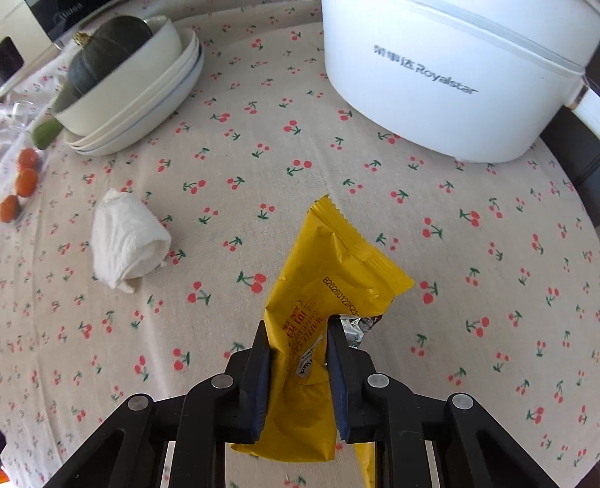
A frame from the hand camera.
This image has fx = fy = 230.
**I need to know: is the spot at pixel <203, 286> over 0.3m from the camera? (Y/N)**
N

**Tell me the distance between the camera and the spot at pixel <474, 376>.**
approx. 0.146m

**How far does the spot at pixel <142, 169> lie from the point of view of this shot?**
approx. 0.227m

**Give the depth of the spot at pixel <372, 368> relative to the camera.**
approx. 0.085m

**How far is the spot at pixel <305, 326> from me, looking through this camera?**
approx. 0.106m

**Between the spot at pixel <476, 365> and the spot at pixel <449, 246>, which is nearer the lens?**
the spot at pixel <476, 365>

**Based on this photo, what's the distance between the spot at pixel <203, 286> and the spot at pixel <142, 169>?**
approx. 0.152m

